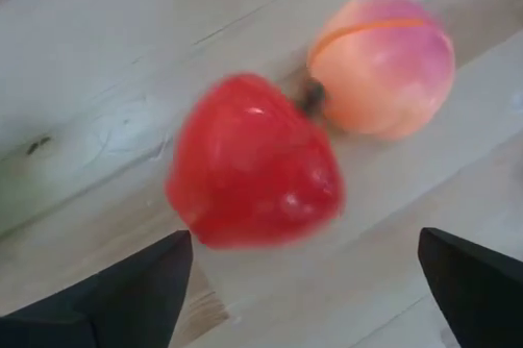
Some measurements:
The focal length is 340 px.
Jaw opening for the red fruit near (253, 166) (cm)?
6.0 cm
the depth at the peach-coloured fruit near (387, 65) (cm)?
11.4 cm
